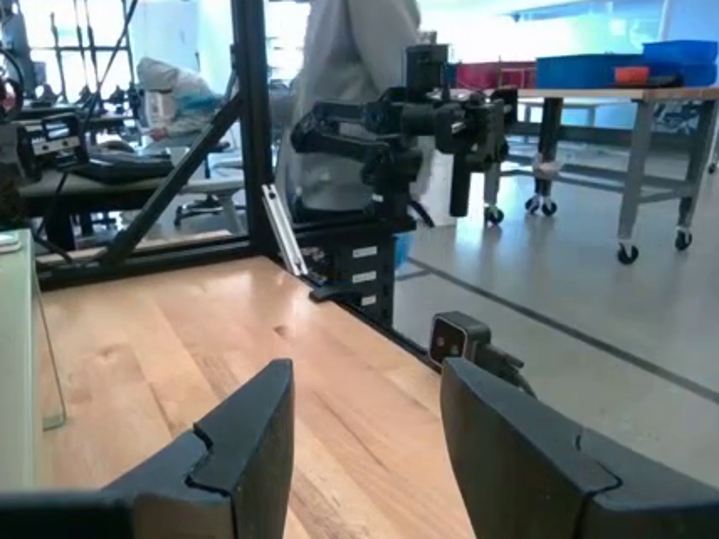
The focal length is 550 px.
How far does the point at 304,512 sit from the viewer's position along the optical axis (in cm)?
31.9

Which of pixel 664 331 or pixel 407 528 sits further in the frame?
pixel 664 331

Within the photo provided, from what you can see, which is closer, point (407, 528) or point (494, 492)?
point (494, 492)

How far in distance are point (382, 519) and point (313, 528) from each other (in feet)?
0.13

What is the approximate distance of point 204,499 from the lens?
5.4cm

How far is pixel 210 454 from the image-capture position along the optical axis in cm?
6.5

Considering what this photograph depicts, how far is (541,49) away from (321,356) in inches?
216.56

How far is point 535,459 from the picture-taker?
0.07 meters

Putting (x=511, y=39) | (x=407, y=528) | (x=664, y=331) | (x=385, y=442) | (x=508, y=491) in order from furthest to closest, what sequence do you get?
(x=511, y=39) > (x=664, y=331) > (x=385, y=442) > (x=407, y=528) > (x=508, y=491)

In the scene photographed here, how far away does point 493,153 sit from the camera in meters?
0.63

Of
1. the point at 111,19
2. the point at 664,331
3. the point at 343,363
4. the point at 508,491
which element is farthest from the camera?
the point at 111,19

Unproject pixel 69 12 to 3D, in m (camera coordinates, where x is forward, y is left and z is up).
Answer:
(4.368, 2.426, 2.152)

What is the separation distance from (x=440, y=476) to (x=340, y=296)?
326mm

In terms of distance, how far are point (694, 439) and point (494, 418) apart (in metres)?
2.04

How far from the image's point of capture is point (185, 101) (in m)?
3.85

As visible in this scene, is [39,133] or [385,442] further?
[39,133]

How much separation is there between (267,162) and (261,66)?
0.424 feet

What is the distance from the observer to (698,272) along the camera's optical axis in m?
3.21

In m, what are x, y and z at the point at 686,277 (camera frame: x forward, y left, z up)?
(3.148, -1.795, -0.049)

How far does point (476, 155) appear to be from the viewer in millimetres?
629

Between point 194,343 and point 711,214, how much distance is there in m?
4.78

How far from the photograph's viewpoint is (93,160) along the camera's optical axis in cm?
105.9

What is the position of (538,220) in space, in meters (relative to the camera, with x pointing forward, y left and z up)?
(4.302, -1.356, 0.371)
